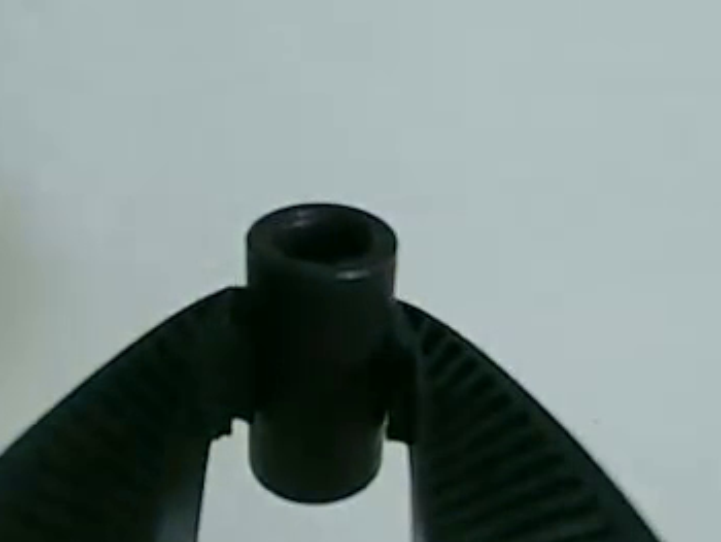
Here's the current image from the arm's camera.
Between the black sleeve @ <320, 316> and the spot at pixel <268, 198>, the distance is 88 millimeters.
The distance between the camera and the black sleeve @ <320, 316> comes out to 120 millimeters.
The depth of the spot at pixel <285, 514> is 201 millimeters.
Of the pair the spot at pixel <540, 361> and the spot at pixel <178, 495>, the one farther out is the spot at pixel <540, 361>.
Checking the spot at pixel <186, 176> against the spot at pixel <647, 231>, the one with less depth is the spot at pixel <186, 176>.
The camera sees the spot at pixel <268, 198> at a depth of 204 millimeters.
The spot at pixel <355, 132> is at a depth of 211 millimeters.
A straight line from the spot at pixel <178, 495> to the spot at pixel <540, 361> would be 138 millimeters long.
